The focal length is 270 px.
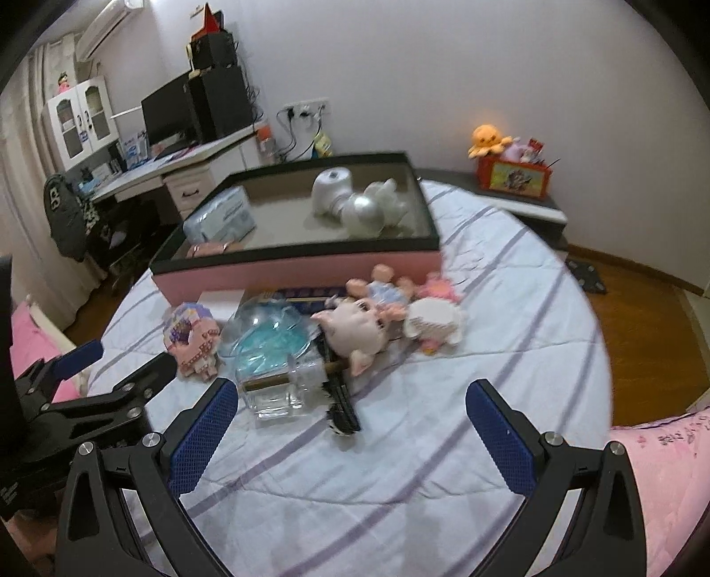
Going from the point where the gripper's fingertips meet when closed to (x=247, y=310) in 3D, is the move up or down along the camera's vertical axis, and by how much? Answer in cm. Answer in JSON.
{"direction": "up", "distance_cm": 3.1}

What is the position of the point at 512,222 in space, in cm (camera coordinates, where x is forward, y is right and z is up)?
(29.5, 20.7, 10.5)

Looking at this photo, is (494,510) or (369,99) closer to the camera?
(494,510)

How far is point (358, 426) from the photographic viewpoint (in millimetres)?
147

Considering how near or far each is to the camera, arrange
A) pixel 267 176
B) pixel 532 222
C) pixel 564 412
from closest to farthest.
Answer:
1. pixel 564 412
2. pixel 267 176
3. pixel 532 222

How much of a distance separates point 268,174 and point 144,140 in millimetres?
1966

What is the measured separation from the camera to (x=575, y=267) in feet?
3.843

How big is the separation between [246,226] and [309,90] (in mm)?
1194

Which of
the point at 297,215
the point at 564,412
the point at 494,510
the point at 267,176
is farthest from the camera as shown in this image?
the point at 267,176

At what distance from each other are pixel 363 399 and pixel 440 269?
0.376 ft

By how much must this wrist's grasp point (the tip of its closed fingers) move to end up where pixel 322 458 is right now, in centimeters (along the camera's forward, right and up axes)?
(1.8, -1.8, -5.7)

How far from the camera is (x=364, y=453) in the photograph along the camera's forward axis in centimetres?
14.7

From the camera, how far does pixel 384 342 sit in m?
0.198

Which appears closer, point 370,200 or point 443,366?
point 443,366

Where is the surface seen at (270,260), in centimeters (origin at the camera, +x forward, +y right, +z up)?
(21.2, -6.4, 3.5)

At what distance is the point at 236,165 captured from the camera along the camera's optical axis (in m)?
1.076

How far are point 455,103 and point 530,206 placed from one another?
0.578 m

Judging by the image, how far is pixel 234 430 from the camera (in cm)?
16.2

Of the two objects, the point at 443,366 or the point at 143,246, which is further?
the point at 143,246

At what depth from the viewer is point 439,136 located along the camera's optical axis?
1082mm

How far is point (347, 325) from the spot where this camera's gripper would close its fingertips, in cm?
4.4

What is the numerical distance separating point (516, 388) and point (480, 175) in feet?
3.975

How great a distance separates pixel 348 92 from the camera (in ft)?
3.335

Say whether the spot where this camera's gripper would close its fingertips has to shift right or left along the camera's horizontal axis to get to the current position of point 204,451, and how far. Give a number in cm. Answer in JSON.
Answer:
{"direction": "left", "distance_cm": 5.0}

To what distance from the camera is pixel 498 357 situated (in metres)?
0.177

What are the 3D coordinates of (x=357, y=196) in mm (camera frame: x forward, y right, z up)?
(267, 8, 111)

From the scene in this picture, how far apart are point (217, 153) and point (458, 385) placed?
124.9 centimetres
